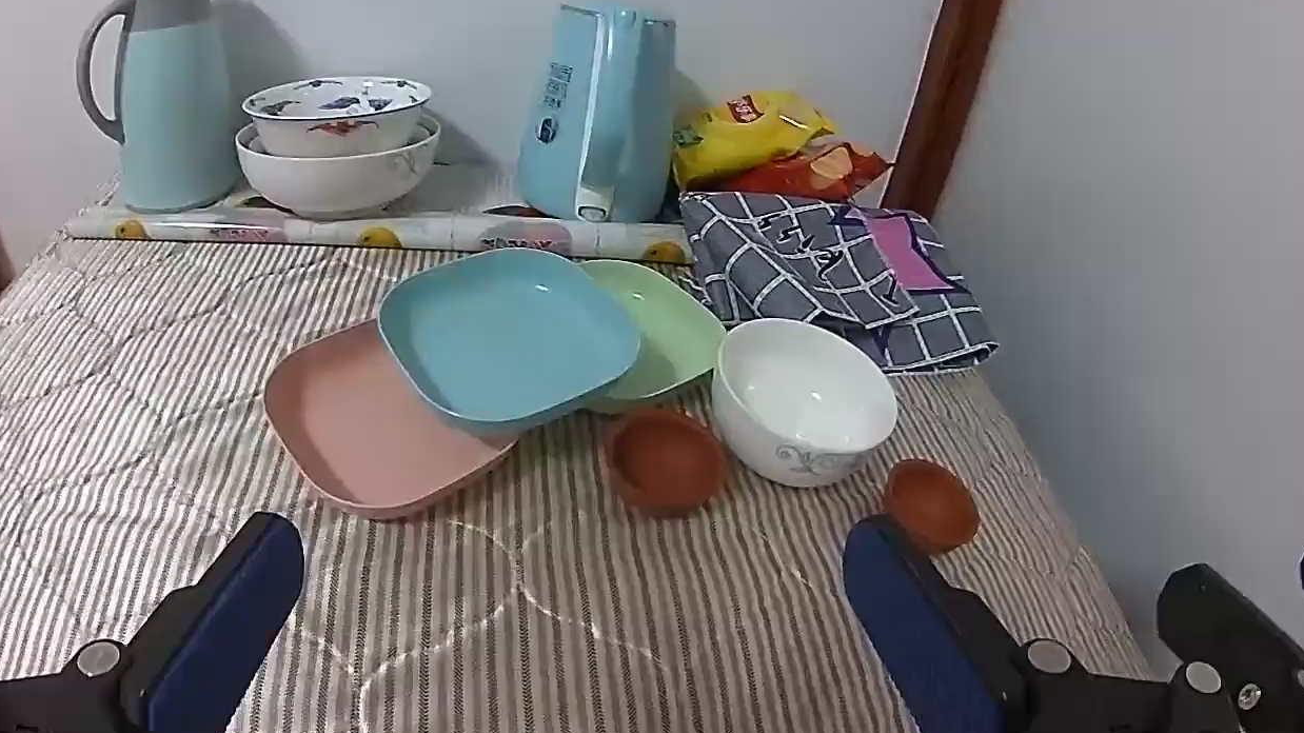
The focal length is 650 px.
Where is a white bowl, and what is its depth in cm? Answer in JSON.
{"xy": [805, 402], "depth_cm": 41.8}
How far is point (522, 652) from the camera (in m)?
0.283
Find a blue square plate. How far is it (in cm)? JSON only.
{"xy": [507, 336], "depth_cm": 40.9}
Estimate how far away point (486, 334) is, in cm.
40.9
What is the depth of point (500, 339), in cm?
40.6
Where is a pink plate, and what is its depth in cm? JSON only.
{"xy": [366, 440], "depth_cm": 36.9}
